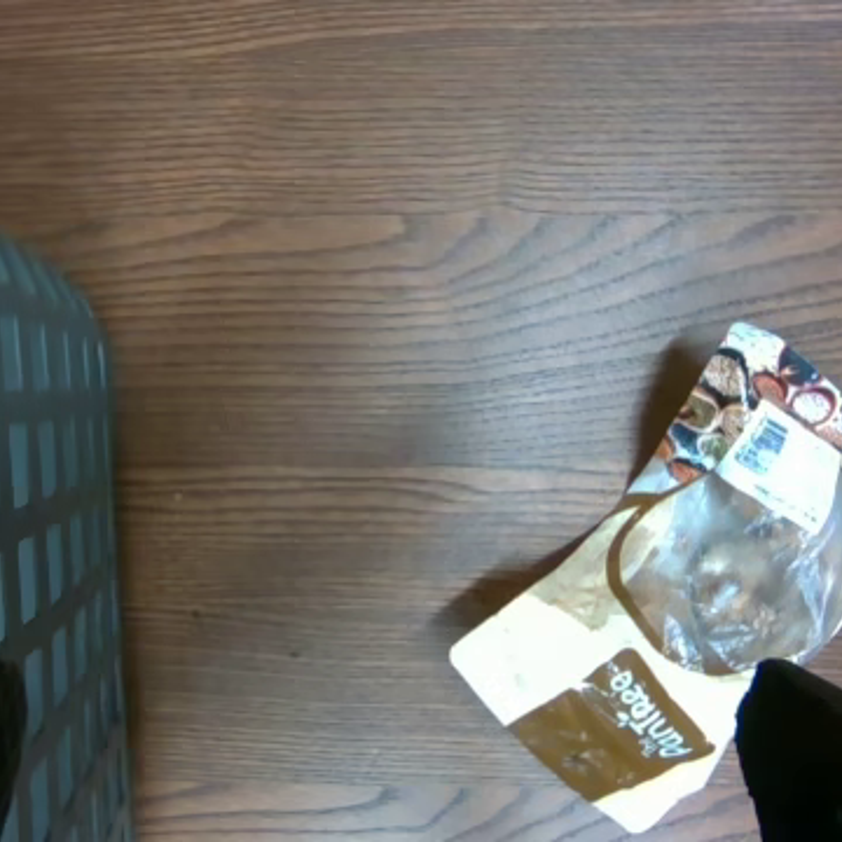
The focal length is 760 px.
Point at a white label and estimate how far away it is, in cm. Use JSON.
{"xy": [782, 466], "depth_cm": 31.9}
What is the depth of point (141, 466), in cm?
38.1
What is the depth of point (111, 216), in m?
0.376
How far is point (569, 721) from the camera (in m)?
0.331
